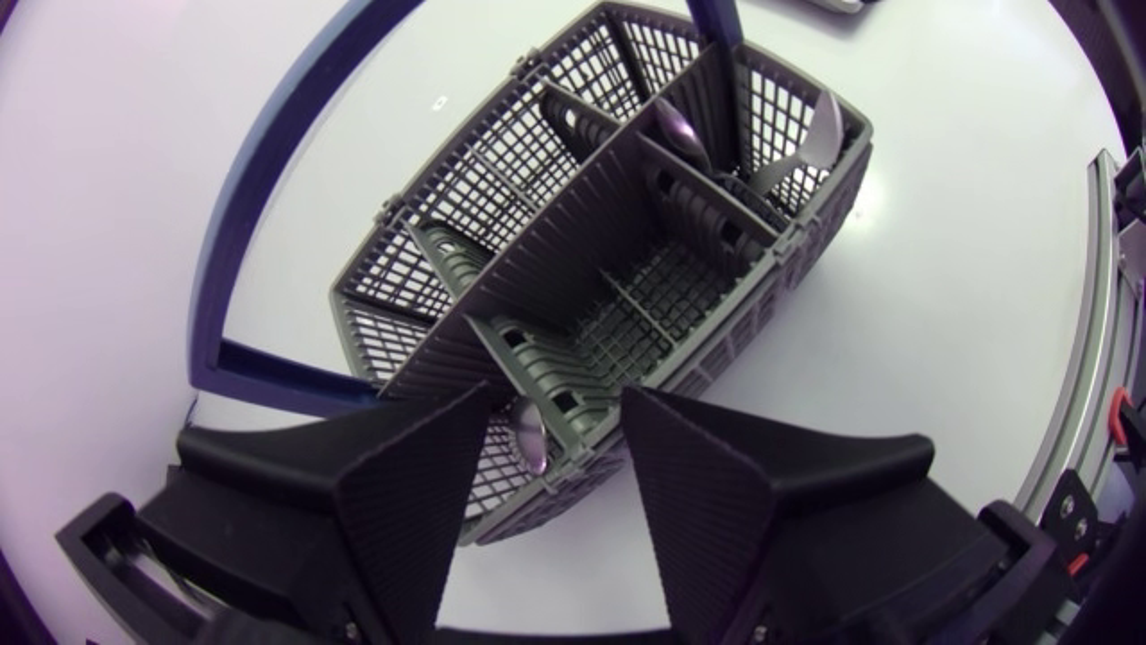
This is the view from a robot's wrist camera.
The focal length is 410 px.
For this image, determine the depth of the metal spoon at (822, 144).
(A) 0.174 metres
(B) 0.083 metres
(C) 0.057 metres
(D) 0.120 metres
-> D
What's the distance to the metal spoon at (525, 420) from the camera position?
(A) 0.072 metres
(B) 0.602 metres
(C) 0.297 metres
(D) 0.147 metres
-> D
